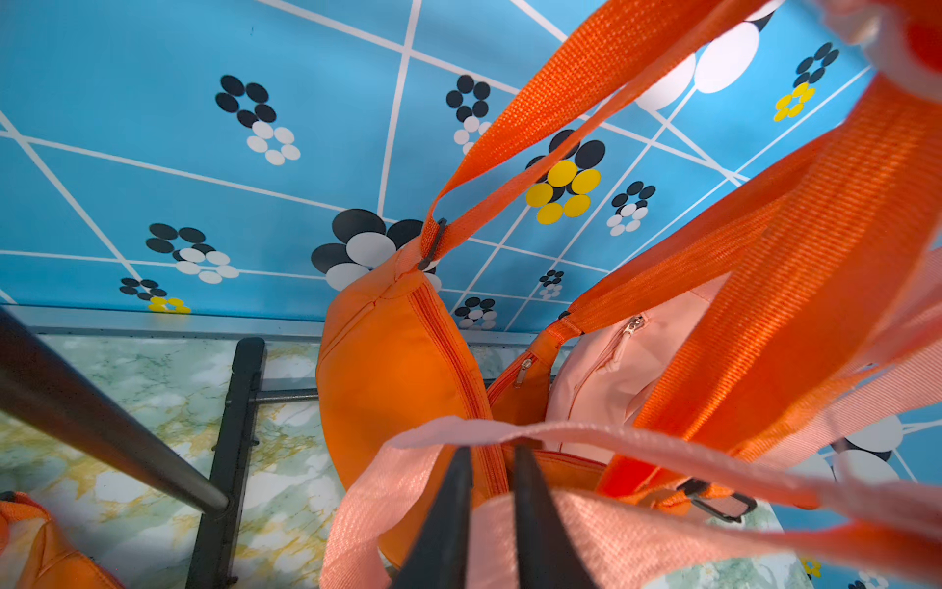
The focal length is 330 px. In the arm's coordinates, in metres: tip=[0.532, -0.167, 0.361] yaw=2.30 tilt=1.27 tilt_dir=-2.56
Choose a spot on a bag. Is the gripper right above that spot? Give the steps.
Bag: at (783, 279)
Spot straight below the gripper: (486, 463)
Error right in the image ≈ 0.065 m
Error up in the image ≈ 0.036 m
Image right, in the arm's axes = (cos(yaw), sin(yaw)) = (cos(2.30), sin(2.30)) = (-0.666, 0.746)
Image up, in the arm's axes = (-sin(yaw), cos(yaw)) = (-0.746, -0.666)
Move = error right × image right + error up × image up = 0.065 × (-0.666, 0.746) + 0.036 × (-0.746, -0.666) = (-0.070, 0.025) m
Target = tip + move = (0.532, -0.167) + (-0.070, 0.025) = (0.462, -0.142) m
Length of the move = √((-0.070)² + 0.025²) = 0.074 m
Lined up (within 0.02 m)? 0.074 ≥ 0.02, so no
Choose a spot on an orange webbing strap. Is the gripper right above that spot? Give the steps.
Orange webbing strap: at (816, 238)
Spot straight below the gripper: (486, 463)
Error right in the image ≈ 0.062 m
Error up in the image ≈ 0.040 m
Image right, in the arm's axes = (cos(yaw), sin(yaw)) = (cos(2.30), sin(2.30)) = (-0.666, 0.746)
Image up, in the arm's axes = (-sin(yaw), cos(yaw)) = (-0.746, -0.666)
Move = error right × image right + error up × image up = 0.062 × (-0.666, 0.746) + 0.040 × (-0.746, -0.666) = (-0.071, 0.020) m
Target = tip + move = (0.532, -0.167) + (-0.071, 0.020) = (0.461, -0.147) m
Length of the move = √((-0.071)² + 0.020²) = 0.074 m
Lined up (within 0.02 m)? 0.074 ≥ 0.02, so no
